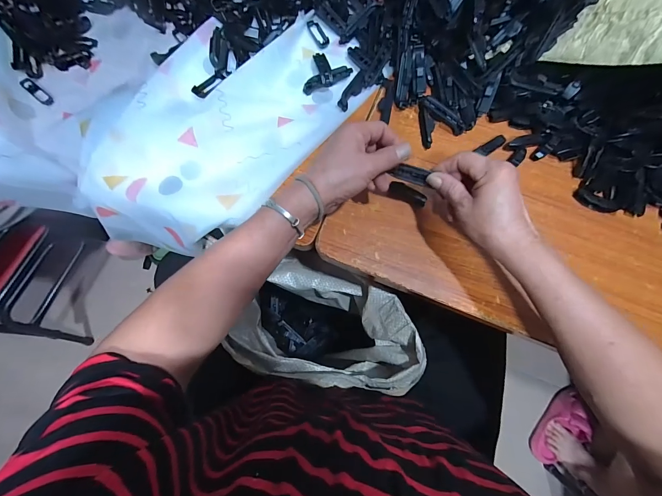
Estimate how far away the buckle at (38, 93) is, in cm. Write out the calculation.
Edge pixels: (22, 79), (52, 104)
True size ≈ 5.9 cm
Size in the image = √((52 - 22)² + (104 - 79)²) = 39 px
Focal length ≈ 310 px
Depth = focal length × true size / size in the image = 310 × 5.9 / 39 = 46.9 cm
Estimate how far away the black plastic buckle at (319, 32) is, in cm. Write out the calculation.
Edge pixels: (309, 20), (327, 47)
True size ≈ 4.9 cm
Size in the image = √((327 - 309)² + (47 - 20)²) = 32 px
Depth = focal length × true size / size in the image = 310 × 4.9 / 32 = 47.5 cm
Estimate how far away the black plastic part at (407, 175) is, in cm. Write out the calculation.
Edge pixels: (388, 173), (428, 184)
True size ≈ 4.9 cm
Size in the image = √((428 - 388)² + (184 - 173)²) = 41 px
Depth = focal length × true size / size in the image = 310 × 4.9 / 41 = 37.0 cm
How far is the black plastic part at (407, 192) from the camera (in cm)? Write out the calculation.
Edge pixels: (388, 186), (426, 202)
True size ≈ 5.5 cm
Size in the image = √((426 - 388)² + (202 - 186)²) = 41 px
Depth = focal length × true size / size in the image = 310 × 5.5 / 41 = 41.6 cm
